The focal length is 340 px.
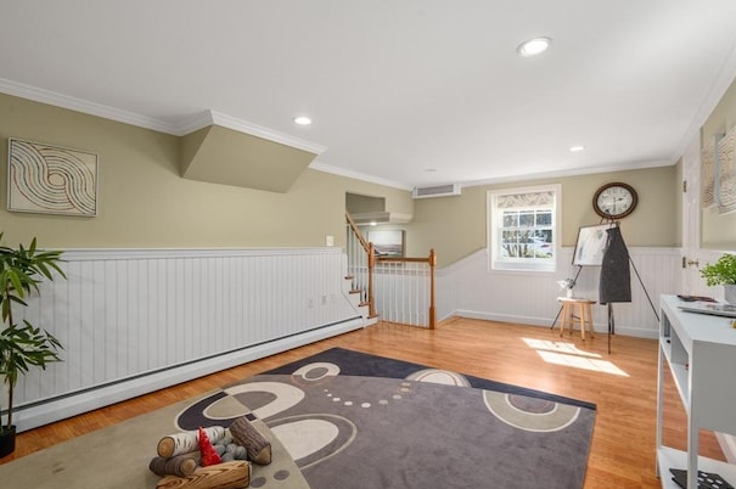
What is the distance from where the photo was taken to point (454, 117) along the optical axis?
291 centimetres

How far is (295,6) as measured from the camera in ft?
5.14

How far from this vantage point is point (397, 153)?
13.5 feet

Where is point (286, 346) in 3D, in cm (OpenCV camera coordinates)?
(-93, 117, 394)

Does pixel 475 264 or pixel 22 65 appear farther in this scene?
pixel 475 264

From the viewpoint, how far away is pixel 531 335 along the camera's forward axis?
4.62 m

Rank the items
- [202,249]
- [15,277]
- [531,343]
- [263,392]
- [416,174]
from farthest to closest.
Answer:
[416,174], [531,343], [202,249], [263,392], [15,277]

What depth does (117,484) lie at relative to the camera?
5.74 feet

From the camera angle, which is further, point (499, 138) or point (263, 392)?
point (499, 138)

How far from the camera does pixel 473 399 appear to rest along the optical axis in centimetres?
266

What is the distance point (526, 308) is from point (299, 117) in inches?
171

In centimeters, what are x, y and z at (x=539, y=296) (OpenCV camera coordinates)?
(260, 78, 520)

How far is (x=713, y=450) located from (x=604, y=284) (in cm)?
228

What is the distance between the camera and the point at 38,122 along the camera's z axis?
2.42 m

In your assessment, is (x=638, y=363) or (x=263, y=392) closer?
(x=263, y=392)

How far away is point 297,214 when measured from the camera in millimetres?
4268

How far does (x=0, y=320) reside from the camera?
2257 mm

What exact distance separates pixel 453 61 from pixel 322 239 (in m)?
2.98

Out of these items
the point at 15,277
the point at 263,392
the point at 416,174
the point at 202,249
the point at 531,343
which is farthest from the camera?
the point at 416,174

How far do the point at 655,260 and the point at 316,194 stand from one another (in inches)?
177

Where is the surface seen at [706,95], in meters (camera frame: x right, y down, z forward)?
(2.42, -1.07, 2.47)

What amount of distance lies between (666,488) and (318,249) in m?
3.71

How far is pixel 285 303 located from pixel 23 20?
3042mm
